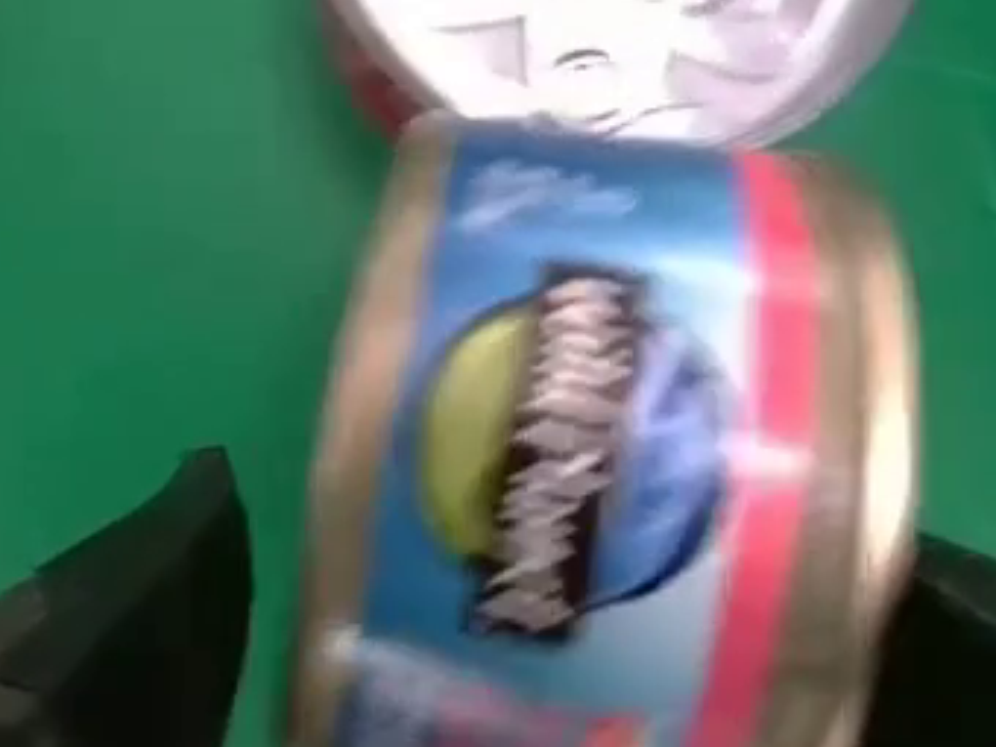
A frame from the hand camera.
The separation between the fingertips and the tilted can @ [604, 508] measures 1.5 inches.
